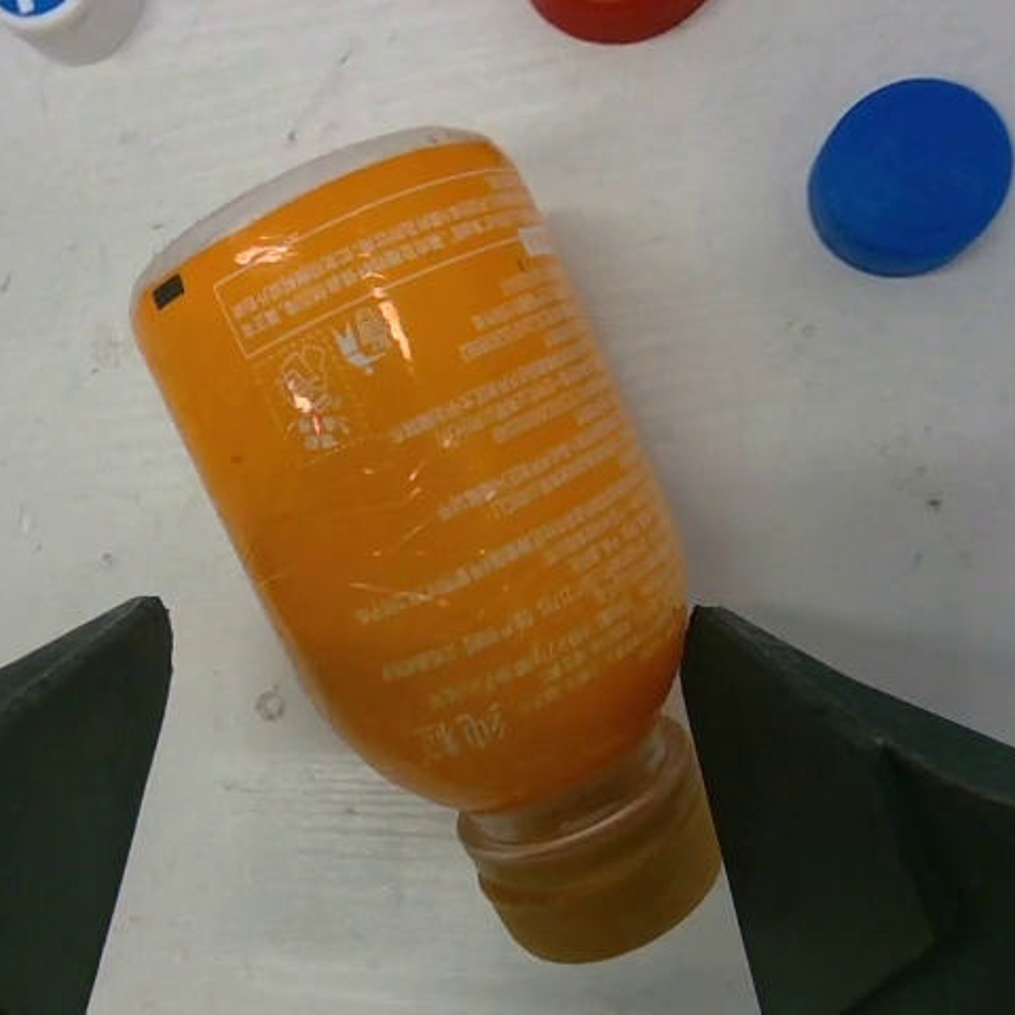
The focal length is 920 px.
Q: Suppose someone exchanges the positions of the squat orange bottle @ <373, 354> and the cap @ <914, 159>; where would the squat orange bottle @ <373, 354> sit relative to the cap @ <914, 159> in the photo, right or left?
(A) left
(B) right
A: (B)
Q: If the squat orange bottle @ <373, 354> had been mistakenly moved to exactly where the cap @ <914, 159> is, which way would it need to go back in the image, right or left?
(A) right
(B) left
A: (B)
